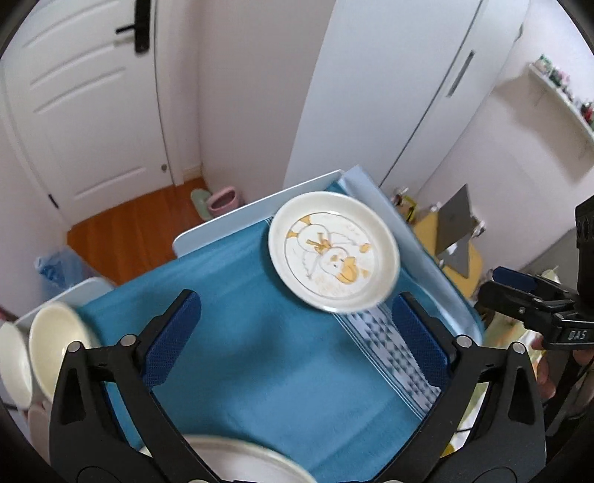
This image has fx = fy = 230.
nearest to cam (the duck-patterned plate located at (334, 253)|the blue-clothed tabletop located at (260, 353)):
blue-clothed tabletop
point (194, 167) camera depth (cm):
120.0
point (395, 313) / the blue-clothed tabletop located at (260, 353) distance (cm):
16.0
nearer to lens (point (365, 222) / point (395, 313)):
point (395, 313)
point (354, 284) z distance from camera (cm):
27.3
